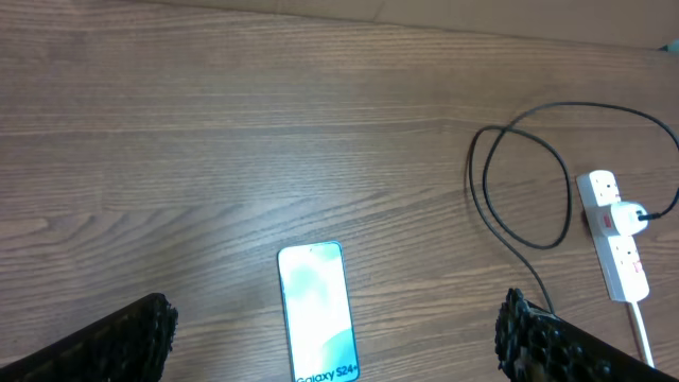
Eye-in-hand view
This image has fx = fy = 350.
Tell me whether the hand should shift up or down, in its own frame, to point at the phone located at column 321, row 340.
Down.
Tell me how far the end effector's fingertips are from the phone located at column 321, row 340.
About 0.323 m.
